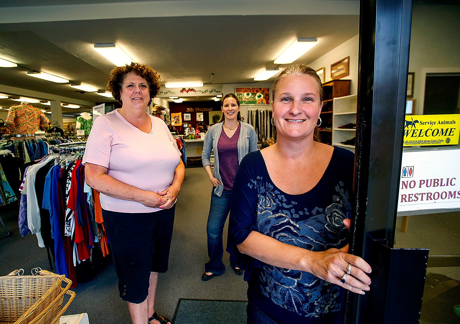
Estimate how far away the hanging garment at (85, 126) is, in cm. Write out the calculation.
Edges: (77, 117), (88, 135)
Real size ≈ 37.6 cm
Size in the image = √((88 - 77)² + (135 - 117)²) = 21 px
Focal length ≈ 220 px
Distance = focal length · real size / size in the image = 220 · 37.6 / 21 = 393.9 cm
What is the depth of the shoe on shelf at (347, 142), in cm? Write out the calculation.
Edges: (341, 143), (355, 137)
Real size ≈ 31.2 cm
Size in the image = √((355 - 341)² + (143 - 137)²) = 15 px
Distance = focal length · real size / size in the image = 220 · 31.2 / 15 = 457.6 cm
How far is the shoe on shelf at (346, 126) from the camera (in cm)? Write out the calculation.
Edges: (337, 127), (356, 126)
Real size ≈ 35.9 cm
Size in the image = √((356 - 337)² + (127 - 126)²) = 19 px
Distance = focal length · real size / size in the image = 220 · 35.9 / 19 = 415.7 cm
